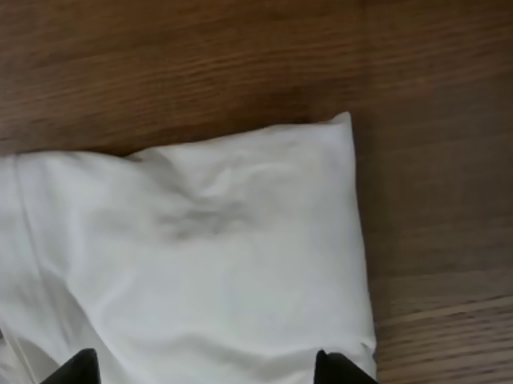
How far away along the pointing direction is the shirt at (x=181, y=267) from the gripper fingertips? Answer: 11.7 cm
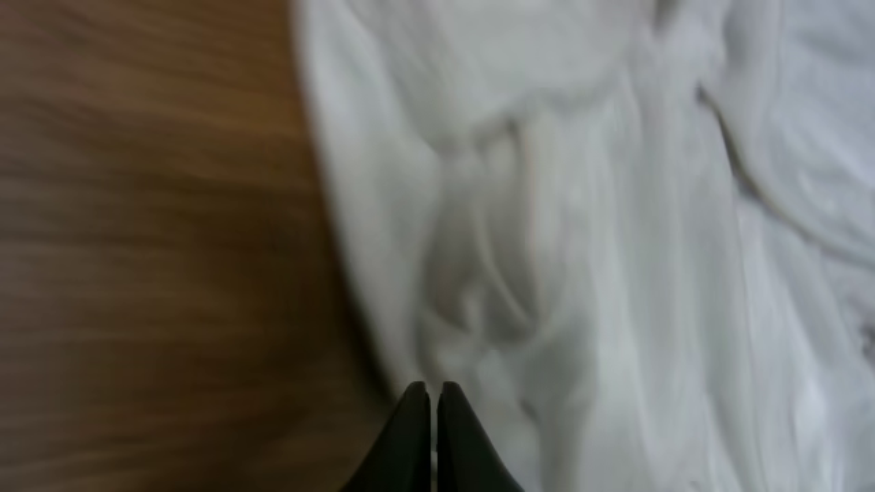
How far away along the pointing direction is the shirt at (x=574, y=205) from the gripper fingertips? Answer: 7.3 cm
